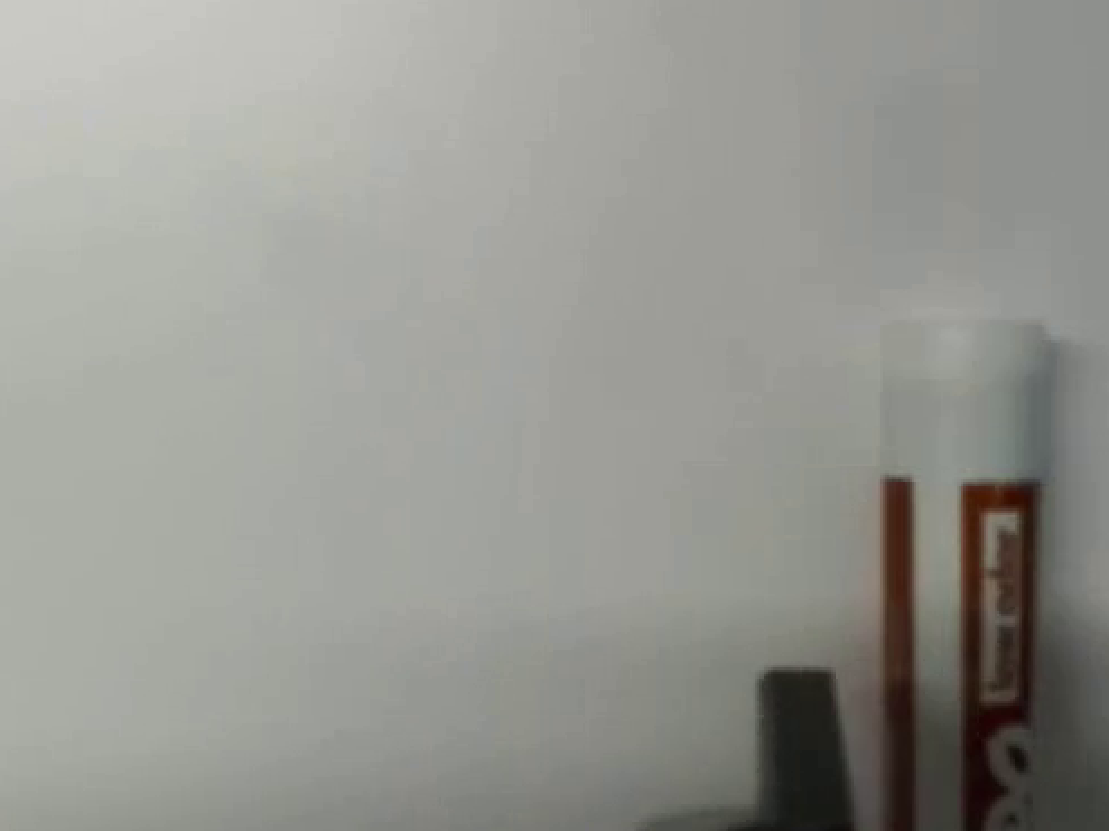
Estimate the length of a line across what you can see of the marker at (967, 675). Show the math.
Actual size ≈ 1.7 cm
Endpoints: (886, 675), (1033, 675)
Size in the image = 1033 - 886 = 147 px
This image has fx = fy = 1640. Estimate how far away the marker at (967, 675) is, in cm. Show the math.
Distance from the camera = focal length × actual size / size in the image = 1640 × 1.7 / 147 = 19.0 cm
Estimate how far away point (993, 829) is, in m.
0.19
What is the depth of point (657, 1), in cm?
18.6
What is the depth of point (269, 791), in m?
0.20
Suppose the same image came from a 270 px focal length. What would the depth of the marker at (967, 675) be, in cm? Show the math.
Distance from the camera = focal length × actual size / size in the image = 270 × 1.7 / 147 = 3.1 cm
